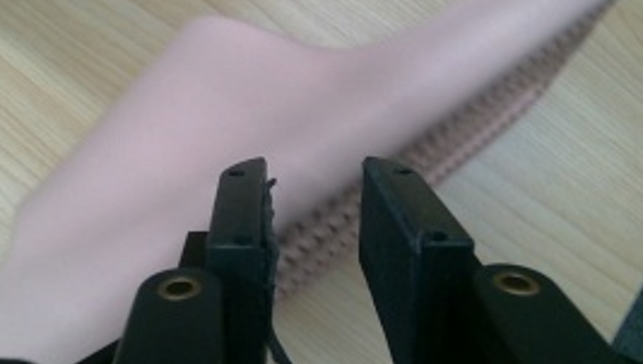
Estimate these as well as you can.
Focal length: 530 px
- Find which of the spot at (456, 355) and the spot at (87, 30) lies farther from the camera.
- The spot at (87, 30).
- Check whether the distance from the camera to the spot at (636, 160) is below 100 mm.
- No.
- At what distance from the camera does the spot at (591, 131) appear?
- Approximately 250 mm.
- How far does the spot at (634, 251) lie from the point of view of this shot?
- Approximately 245 mm.
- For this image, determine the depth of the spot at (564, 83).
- Approximately 251 mm.
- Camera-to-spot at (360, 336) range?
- Approximately 223 mm.
